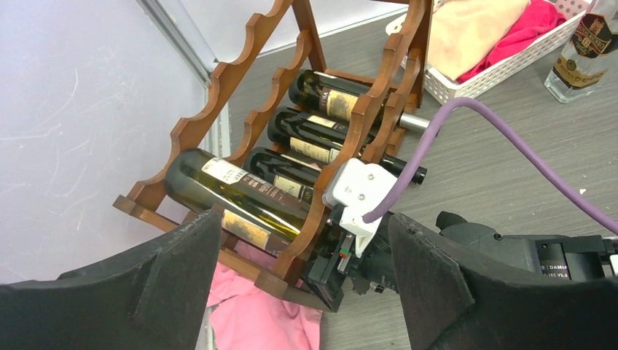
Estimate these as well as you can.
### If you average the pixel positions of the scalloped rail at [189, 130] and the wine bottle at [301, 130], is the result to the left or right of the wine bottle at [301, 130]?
Left.

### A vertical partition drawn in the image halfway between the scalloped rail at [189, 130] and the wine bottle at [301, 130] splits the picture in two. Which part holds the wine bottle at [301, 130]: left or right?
Right.

